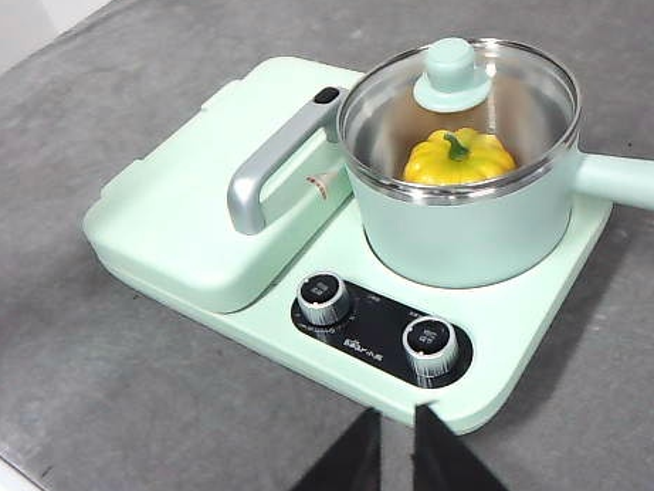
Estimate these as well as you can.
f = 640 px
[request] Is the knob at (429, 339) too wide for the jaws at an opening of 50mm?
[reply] No.
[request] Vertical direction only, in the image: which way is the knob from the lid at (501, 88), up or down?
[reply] Down.
